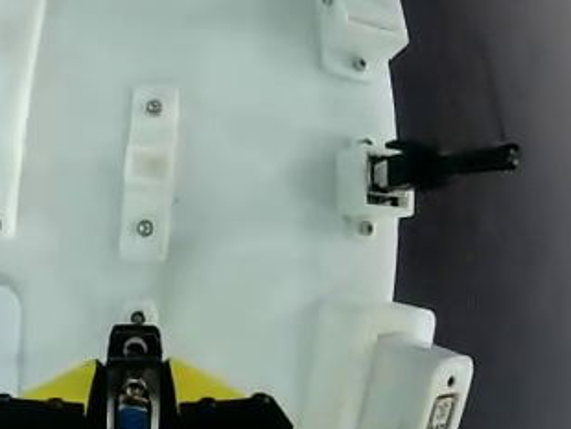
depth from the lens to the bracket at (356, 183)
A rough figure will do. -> ~0.13 m
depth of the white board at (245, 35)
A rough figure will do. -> ~0.14 m
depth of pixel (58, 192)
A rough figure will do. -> ~0.11 m
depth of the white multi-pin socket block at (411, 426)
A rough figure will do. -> ~0.09 m
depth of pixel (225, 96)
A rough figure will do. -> ~0.13 m
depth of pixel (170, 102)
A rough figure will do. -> ~0.12 m
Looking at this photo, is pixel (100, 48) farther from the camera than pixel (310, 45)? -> no
